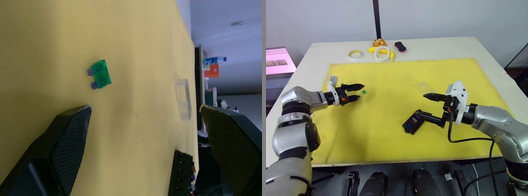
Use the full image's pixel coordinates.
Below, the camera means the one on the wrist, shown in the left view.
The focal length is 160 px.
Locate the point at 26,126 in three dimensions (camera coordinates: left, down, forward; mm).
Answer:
(48, 14, 73)

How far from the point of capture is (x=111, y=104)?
12.5 cm

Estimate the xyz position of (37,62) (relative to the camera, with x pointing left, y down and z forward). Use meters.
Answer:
(0.046, -0.017, 0.078)

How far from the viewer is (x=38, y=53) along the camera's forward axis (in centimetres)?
7.8

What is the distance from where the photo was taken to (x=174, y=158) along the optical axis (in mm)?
294

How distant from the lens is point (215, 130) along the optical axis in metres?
0.083

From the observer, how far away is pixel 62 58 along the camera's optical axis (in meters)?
0.090

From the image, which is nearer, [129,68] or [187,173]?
[129,68]

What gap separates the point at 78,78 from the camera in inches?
3.89

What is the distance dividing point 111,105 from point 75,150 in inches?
2.11

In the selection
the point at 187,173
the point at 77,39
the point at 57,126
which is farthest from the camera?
the point at 187,173

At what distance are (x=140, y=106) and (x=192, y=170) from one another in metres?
0.190

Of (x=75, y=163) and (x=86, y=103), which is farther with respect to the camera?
(x=86, y=103)

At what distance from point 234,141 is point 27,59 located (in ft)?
0.325

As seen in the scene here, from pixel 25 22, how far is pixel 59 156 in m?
0.062

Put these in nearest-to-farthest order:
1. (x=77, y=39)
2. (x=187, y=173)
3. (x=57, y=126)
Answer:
1. (x=57, y=126)
2. (x=77, y=39)
3. (x=187, y=173)

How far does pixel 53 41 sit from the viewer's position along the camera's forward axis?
0.085 metres

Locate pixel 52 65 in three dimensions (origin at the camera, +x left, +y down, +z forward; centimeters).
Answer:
(4.1, -1.7, 8.5)

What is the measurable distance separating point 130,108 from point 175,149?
214mm

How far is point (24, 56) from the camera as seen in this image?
0.073m

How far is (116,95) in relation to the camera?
0.430ft

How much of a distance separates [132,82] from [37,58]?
0.303ft

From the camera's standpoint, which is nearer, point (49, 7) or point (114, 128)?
point (49, 7)
